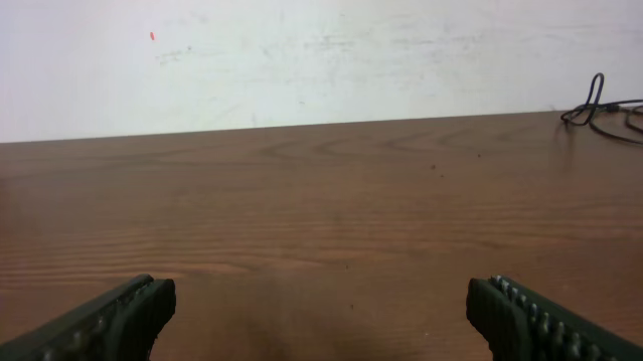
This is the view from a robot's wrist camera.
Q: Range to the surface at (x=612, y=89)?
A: approximately 62.5 cm
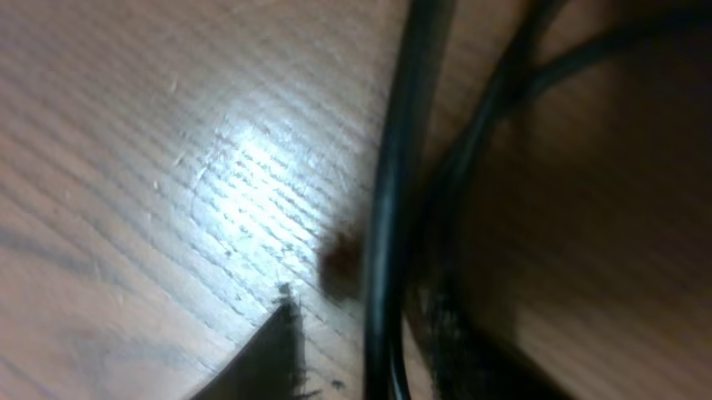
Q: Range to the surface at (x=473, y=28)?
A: approximately 7.9 cm
